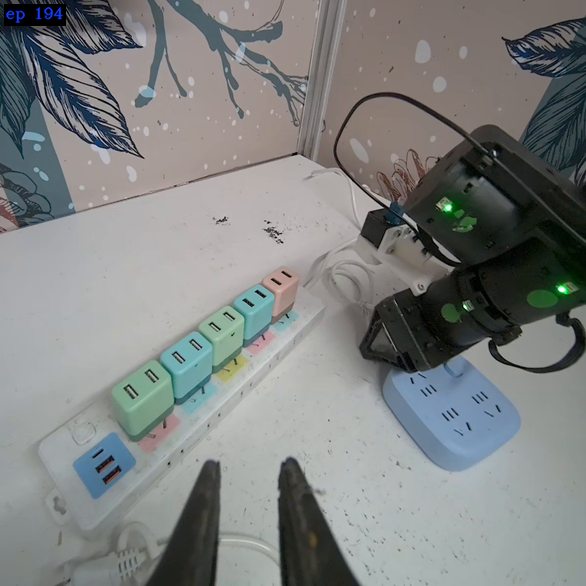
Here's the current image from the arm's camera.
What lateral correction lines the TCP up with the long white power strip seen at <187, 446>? 4.8 cm to the left
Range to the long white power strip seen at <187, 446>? 27.0 cm
